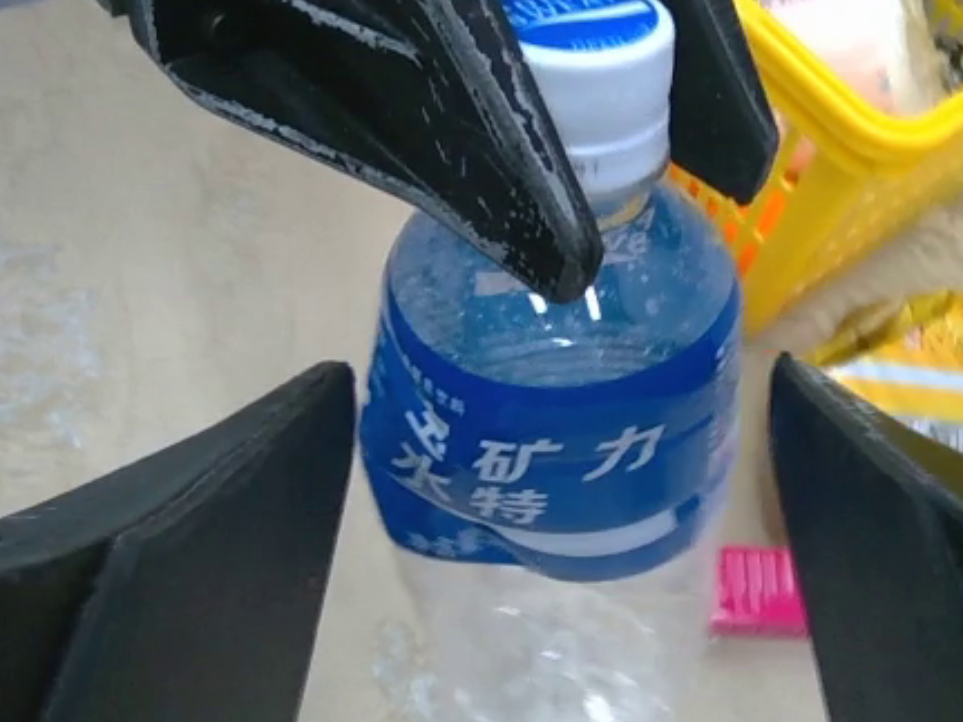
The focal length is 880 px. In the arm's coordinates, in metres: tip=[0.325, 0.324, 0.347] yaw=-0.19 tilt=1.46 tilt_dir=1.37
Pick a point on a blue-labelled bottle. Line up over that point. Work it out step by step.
Blue-labelled bottle: pixel (550, 443)
Where the gripper would land: (556, 378)
Gap right in the picture ≈ -0.001 m
Gap up in the picture ≈ -0.012 m
Picture right, in the arm's axes = (cos(yaw), sin(yaw)) = (cos(-0.19), sin(-0.19)) = (0.982, -0.189)
Picture up, in the arm's axes = (-sin(yaw), cos(yaw)) = (0.189, 0.982)
Move = gap right · picture right + gap up · picture up = -0.001 · (0.982, -0.189) + (-0.012) · (0.189, 0.982) = (-0.003, -0.012) m
New position = tip + move = (0.325, 0.324) + (-0.003, -0.012) = (0.322, 0.312) m
Distance to move = √((-0.003)² + (-0.012)²) = 0.012 m
Already lined up (within 0.02 m)? 0.012 < 0.02, so yes
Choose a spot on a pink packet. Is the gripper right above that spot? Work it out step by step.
Pink packet: pixel (758, 593)
Where the gripper would land: (556, 378)
Gap right in the picture ≈ 0.114 m
Gap up in the picture ≈ 0.036 m (measured parallel to the ground, though from here the point appears below the landing spot)
Picture right, in the arm's axes = (cos(yaw), sin(yaw)) = (cos(-0.19), sin(-0.19)) = (0.982, -0.189)
Picture up, in the arm's axes = (-sin(yaw), cos(yaw)) = (0.189, 0.982)
Move = gap right · picture right + gap up · picture up = 0.114 · (0.982, -0.189) + 0.036 · (0.189, 0.982) = (0.119, 0.014) m
New position = tip + move = (0.325, 0.324) + (0.119, 0.014) = (0.444, 0.338) m
Distance to move = √(0.119² + 0.014²) = 0.120 m
Lined up (within 0.02 m)? 0.120 ≥ 0.02, so no
